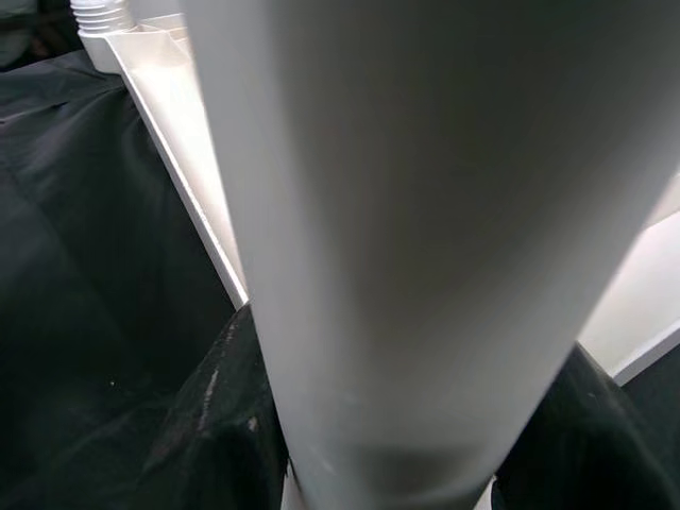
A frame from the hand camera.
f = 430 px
distance camera to pixel (446, 488)	0.061 m
pixel (459, 276) depth value	0.053 m
true distance pixel (310, 487) to pixel (277, 376)	0.019 m
further back: pixel (356, 39) or pixel (310, 487)	Pixel (310, 487)
Distance (pixel (356, 39), pixel (446, 488))	0.060 m
